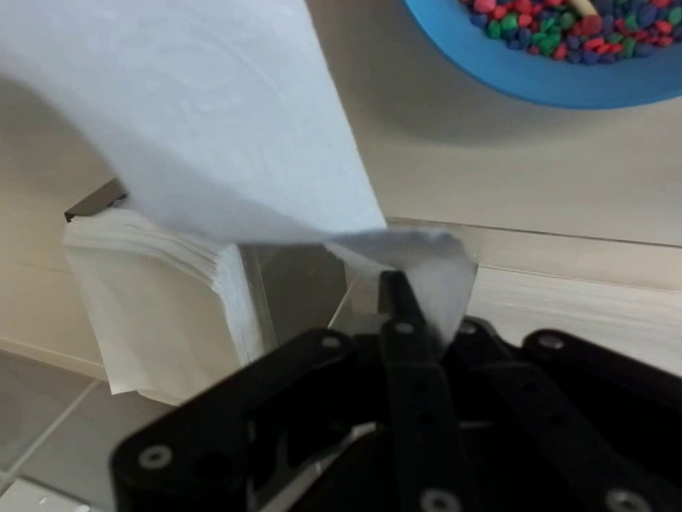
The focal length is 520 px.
Query: Estimate how far from the lens point x=28, y=447 is.
A. 8.5 inches
B. 15.3 inches
Result: B
Query: Estimate how far from the lens point x=322, y=343 is.
A. 15.4 inches
B. 8.6 inches
C. 4.7 inches
D. 2.6 inches
Result: C
Query: Estimate how far from the lens point x=643, y=213 is.
A. 12.0 inches
B. 3.7 inches
C. 21.5 inches
D. 6.7 inches
Result: A
Query: Estimate how far from the lens point x=492, y=361 is.
A. 4.5 inches
B. 2.8 inches
Result: A
Query: Estimate how far from the lens point x=379, y=112 is.
A. 12.7 inches
B. 20.3 inches
C. 8.0 inches
Result: A
